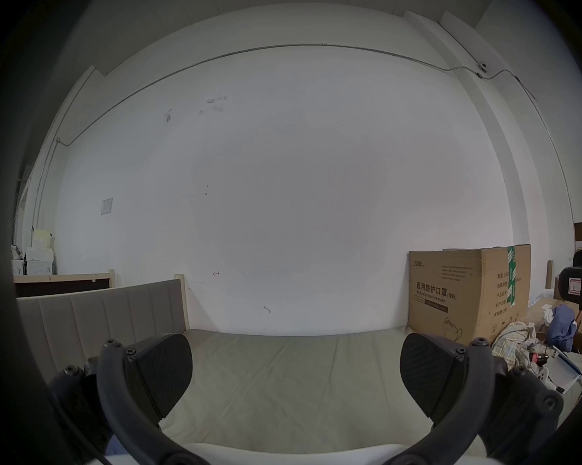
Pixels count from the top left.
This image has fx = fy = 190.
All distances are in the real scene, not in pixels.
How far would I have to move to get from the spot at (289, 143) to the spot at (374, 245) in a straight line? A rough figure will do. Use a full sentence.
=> From the spot at (289, 143) to the spot at (374, 245) it is 0.9 m.
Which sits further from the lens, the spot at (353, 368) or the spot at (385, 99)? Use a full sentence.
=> In terms of distance to the camera, between the spot at (385, 99) and the spot at (353, 368) the larger belongs to the spot at (385, 99).
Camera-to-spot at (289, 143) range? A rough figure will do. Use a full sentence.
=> The camera is separated from the spot at (289, 143) by 1.2 m.
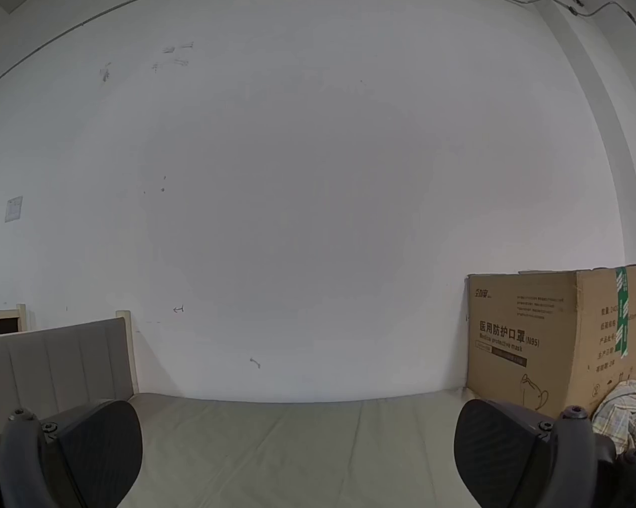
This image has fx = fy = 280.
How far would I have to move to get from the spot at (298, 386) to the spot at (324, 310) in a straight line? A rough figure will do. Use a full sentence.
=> From the spot at (298, 386) to the spot at (324, 310) it is 0.3 m.
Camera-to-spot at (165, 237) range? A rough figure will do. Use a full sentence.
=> The camera is separated from the spot at (165, 237) by 1.1 m.
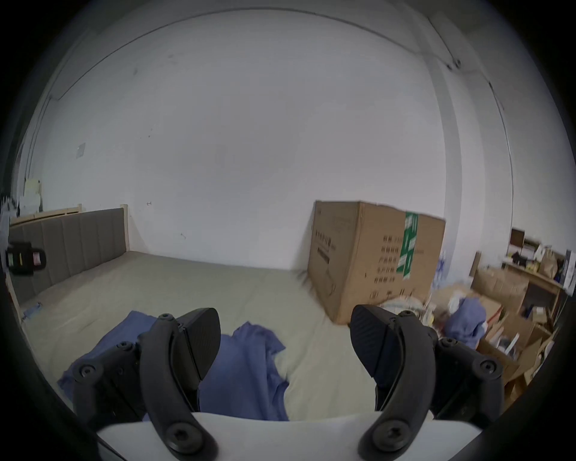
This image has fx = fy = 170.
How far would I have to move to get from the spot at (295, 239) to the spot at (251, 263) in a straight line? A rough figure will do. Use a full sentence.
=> From the spot at (295, 239) to the spot at (251, 263) it is 0.4 m.
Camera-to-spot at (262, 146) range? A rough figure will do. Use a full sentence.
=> The camera is separated from the spot at (262, 146) by 1.0 m.
